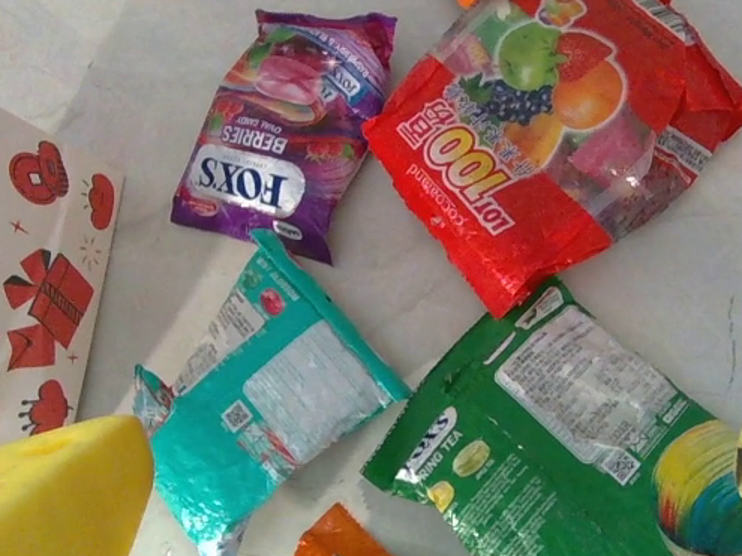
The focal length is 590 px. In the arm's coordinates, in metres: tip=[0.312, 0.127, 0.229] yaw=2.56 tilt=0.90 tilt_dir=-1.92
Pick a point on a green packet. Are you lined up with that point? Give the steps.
Green packet: at (561, 462)
Spot straight below the gripper: (562, 466)
Gap right in the image: about -0.001 m
Gap up in the image: about 0.001 m
Image right, in the arm's axes = (cos(yaw), sin(yaw)) = (cos(2.56), sin(2.56)) = (-0.836, 0.549)
Image up, in the arm's axes = (-sin(yaw), cos(yaw)) = (-0.549, -0.836)
Move = gap right * image right + gap up * image up = -0.001 * (-0.836, 0.549) + 0.001 * (-0.549, -0.836) = (0.000, -0.001) m
Target = tip + move = (0.312, 0.127) + (0.000, -0.001) = (0.312, 0.126) m
Distance to move = sqrt(0.000^2 + (-0.001)^2) = 0.001 m
Lined up (within 0.02 m)? 0.001 < 0.02, so yes
